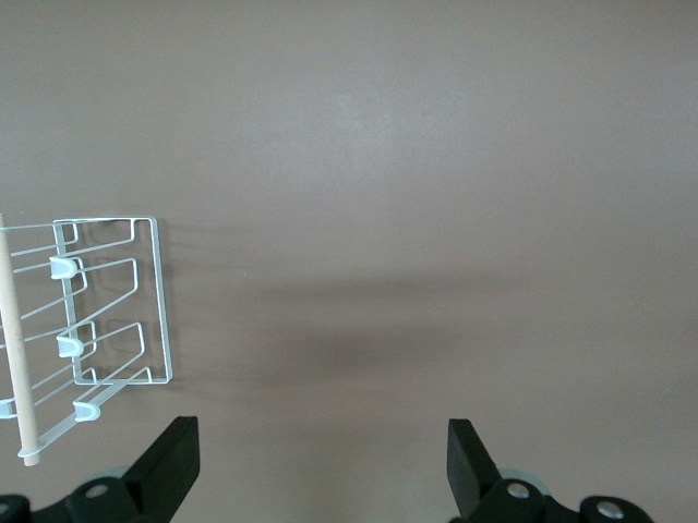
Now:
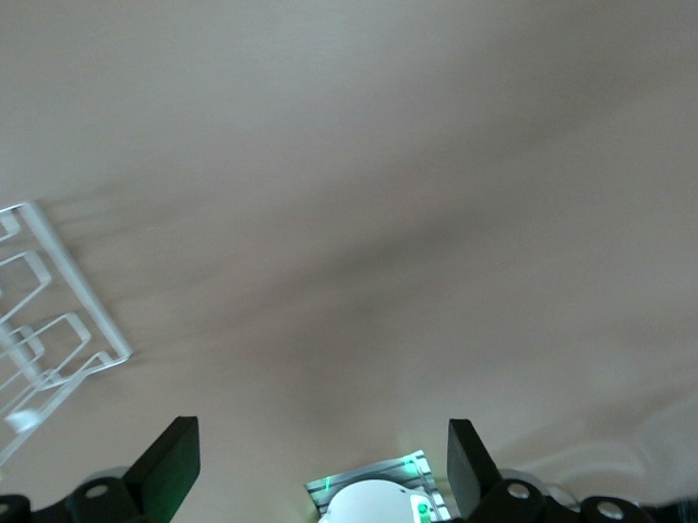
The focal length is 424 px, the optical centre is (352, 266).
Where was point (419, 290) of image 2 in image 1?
[456, 406]
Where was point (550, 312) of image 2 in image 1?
[566, 465]
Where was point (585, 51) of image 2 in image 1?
[652, 253]
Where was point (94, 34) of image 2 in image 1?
[274, 114]
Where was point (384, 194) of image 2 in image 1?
[455, 312]
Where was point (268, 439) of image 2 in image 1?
[261, 507]
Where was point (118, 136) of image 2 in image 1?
[254, 192]
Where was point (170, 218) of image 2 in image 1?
[266, 271]
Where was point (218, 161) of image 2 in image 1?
[328, 239]
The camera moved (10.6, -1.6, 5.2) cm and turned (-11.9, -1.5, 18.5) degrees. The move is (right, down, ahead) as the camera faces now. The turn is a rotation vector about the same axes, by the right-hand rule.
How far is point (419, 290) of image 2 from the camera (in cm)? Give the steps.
Same point in image 1: (456, 406)
Lens distortion: small
Without the rotation = (456, 406) rotated by (11.9, 1.5, -18.5) degrees = (488, 275)
Shift in x = 488 − 419 = 69 px
Pixels from centre = 488 − 352 = 136 px
Depth = (focal length × move right − pixels from centre × move ahead) / shift = (424 × 10.6 − 136 × 5.2) / 69 = (4494.4 − 707.2) / 69 = 3787.2 / 69 = 54.9 cm
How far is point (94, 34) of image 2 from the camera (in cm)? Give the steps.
Same point in image 1: (274, 114)
Lens distortion: small
Without the rotation = (274, 114) rotated by (11.9, 1.5, -18.5) degrees = (215, 44)
Shift in x = 215 − 94 = 121 px
Pixels from centre = 215 − 352 = -137 px
Depth = (focal length × move right − pixels from centre × move ahead) / shift = (424 × 10.6 − (-137) × 5.2) / 121 = (4494.4 − (-712.4)) / 121 = 5206.8 / 121 = 43.0 cm
